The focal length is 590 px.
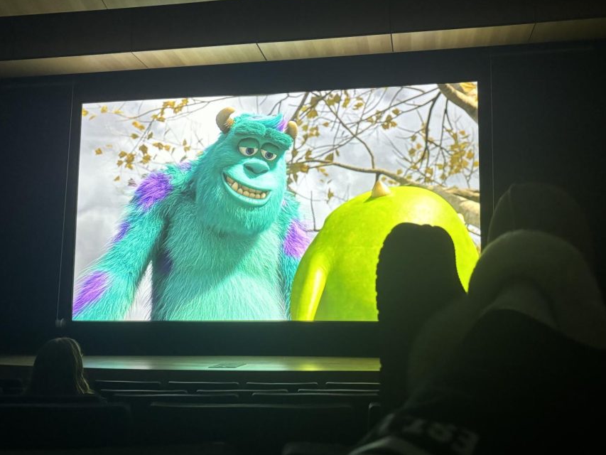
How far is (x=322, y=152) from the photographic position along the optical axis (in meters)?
4.78

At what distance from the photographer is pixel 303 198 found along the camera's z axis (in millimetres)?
4723

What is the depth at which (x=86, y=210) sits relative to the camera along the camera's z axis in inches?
202

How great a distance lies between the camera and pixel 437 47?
478 centimetres

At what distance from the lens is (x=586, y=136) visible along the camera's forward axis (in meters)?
4.46

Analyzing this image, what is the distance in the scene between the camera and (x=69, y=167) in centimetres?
527

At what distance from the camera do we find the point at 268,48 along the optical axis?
483cm

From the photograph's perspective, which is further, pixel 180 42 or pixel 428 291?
pixel 180 42

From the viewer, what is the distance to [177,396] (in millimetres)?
1730

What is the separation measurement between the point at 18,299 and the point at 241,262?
2.04 m

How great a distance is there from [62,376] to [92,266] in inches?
117

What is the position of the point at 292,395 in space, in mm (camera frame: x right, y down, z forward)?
(-33, 517, 1796)

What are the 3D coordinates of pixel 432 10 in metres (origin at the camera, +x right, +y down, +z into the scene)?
(0.97, -1.62, 4.49)

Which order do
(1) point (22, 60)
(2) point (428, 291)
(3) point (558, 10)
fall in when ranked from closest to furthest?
(2) point (428, 291) → (3) point (558, 10) → (1) point (22, 60)

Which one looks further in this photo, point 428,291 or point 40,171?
point 40,171

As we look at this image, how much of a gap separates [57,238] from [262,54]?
236 cm

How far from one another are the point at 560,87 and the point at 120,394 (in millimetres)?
3949

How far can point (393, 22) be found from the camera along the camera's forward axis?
4520 mm

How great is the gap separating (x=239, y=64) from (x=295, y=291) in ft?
6.65

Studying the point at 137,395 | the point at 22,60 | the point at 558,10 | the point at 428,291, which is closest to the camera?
the point at 428,291

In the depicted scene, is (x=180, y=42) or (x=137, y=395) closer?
(x=137, y=395)

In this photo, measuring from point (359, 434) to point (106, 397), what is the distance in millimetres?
1127

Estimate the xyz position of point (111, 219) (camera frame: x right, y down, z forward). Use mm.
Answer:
(-1626, -67, 5039)
